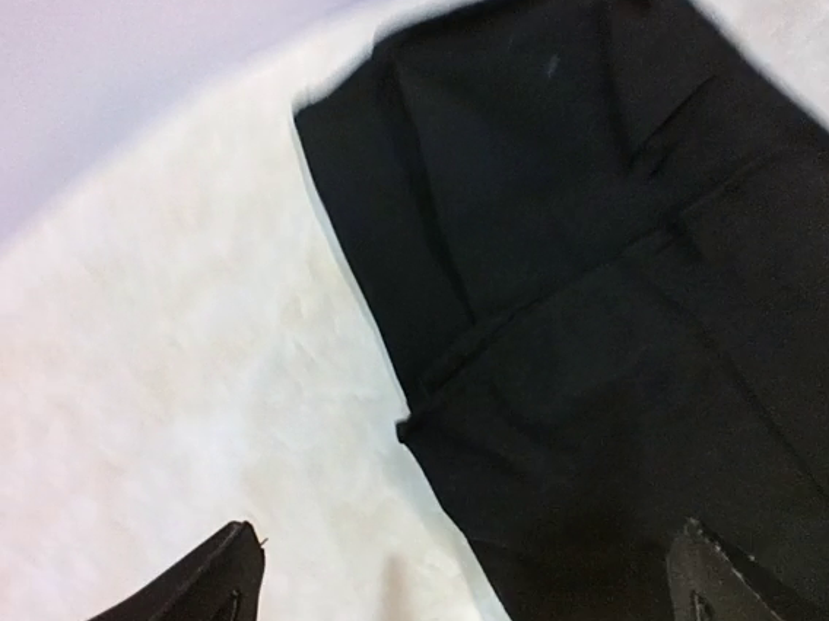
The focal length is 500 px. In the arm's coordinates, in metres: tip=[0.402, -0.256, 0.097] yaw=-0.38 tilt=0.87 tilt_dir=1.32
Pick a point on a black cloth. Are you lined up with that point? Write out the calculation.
Black cloth: at (650, 295)
Going straight down, the gripper lands at: (499, 540)
Error right in the picture ≈ 0.057 m
Error up in the picture ≈ 0.080 m
Picture right, in the arm's axes = (cos(yaw), sin(yaw)) = (cos(-0.38), sin(-0.38)) = (0.929, -0.371)
Picture up, in the arm's axes = (-sin(yaw), cos(yaw)) = (0.371, 0.929)
Move = error right × picture right + error up × picture up = 0.057 × (0.929, -0.371) + 0.080 × (0.371, 0.929) = (0.083, 0.053) m
New position = tip + move = (0.402, -0.256) + (0.083, 0.053) = (0.485, -0.203) m
Length of the move = √(0.083² + 0.053²) = 0.098 m
Lined up (within 0.02 m)? 0.098 ≥ 0.02, so no
